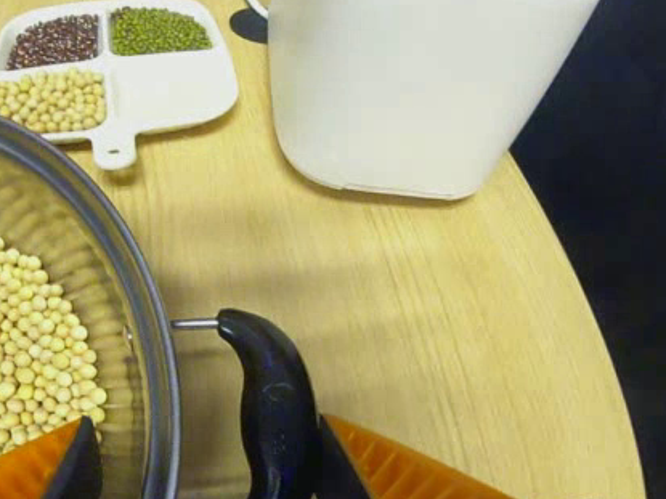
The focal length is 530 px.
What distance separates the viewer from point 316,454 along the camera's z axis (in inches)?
5.51

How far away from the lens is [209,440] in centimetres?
21.0

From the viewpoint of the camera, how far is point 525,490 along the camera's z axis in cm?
24.2

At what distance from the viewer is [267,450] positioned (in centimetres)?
13.6

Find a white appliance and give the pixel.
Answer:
(419,37)
